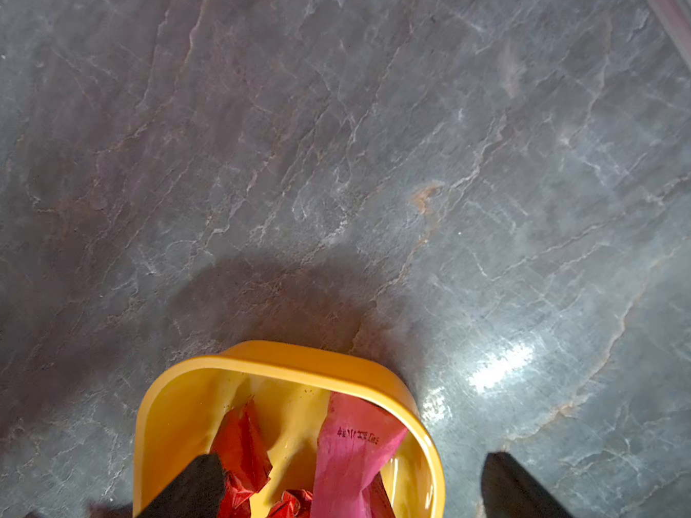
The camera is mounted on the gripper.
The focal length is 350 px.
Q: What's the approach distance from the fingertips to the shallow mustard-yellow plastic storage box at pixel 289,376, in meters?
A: 0.069 metres
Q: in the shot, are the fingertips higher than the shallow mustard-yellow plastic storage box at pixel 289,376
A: no
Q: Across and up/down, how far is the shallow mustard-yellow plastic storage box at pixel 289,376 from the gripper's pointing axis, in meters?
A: left by 0.029 metres, then down by 0.027 metres
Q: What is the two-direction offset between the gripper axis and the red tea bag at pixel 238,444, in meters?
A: left by 0.068 metres, then down by 0.092 metres
